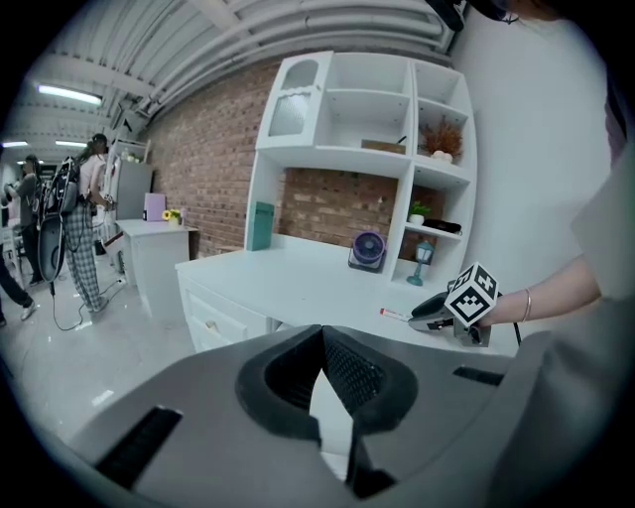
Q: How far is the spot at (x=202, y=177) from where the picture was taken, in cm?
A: The camera is 108.7 centimeters from the spot at (x=202, y=177).
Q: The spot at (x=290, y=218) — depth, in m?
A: I'd say 0.958 meters.
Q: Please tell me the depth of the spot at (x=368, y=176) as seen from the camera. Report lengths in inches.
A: About 31.4 inches from the camera.
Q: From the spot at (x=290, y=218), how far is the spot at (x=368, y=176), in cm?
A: Estimated: 55.3 centimeters.
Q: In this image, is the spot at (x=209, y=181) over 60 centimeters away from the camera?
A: yes
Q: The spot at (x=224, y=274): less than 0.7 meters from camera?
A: yes
